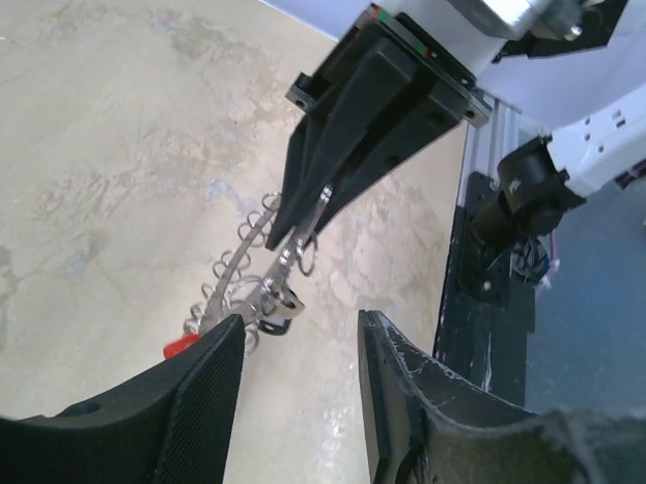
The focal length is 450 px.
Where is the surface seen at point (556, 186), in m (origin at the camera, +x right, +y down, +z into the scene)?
(0.234, -0.056, 0.440)

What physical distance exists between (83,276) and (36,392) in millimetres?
100

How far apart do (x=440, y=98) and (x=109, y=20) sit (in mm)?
514

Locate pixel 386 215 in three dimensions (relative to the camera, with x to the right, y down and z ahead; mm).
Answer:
(78, -33, 548)

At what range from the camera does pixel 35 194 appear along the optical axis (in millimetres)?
413

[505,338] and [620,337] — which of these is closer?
[505,338]

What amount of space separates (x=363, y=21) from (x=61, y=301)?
33.3cm

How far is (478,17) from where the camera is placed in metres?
0.17

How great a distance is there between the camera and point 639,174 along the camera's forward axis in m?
0.76

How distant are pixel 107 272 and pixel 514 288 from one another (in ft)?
1.51

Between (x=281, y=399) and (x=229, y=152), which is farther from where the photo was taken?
(x=229, y=152)

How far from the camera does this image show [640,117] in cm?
39.1

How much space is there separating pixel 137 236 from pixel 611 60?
697 millimetres

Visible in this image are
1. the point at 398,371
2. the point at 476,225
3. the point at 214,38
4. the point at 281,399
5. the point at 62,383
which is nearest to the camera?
the point at 398,371

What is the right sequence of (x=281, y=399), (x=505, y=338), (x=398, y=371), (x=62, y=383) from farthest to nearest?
1. (x=505, y=338)
2. (x=281, y=399)
3. (x=62, y=383)
4. (x=398, y=371)

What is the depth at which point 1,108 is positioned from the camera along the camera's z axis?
444 millimetres

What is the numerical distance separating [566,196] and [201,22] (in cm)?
50.6

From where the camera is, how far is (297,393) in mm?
407

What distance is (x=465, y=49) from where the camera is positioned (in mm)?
200

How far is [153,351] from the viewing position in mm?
383

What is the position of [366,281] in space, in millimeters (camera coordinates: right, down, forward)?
(48, 44, 492)

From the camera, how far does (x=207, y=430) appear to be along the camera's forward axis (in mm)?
84

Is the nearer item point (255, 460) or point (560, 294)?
point (255, 460)
